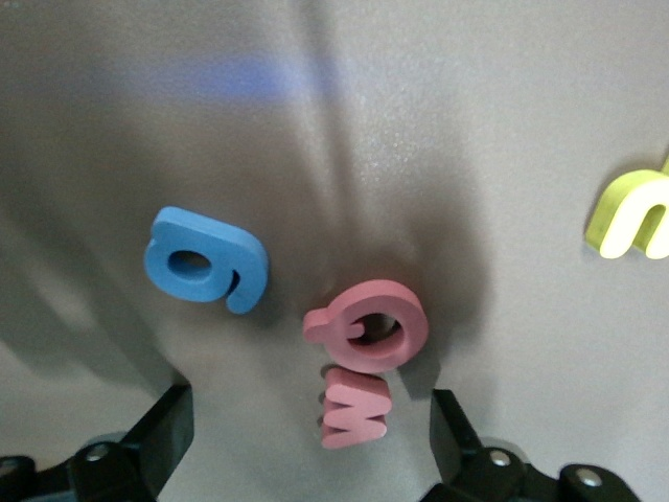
[request] Let me know whether the small blue letter located at 201,258 exceeds 8 cm in width. Yes or no?
[reply] no
[request] Depth of the small blue letter located at 201,258 from the viewer? Answer in cm. Round it.
[reply] I'd say 11 cm.
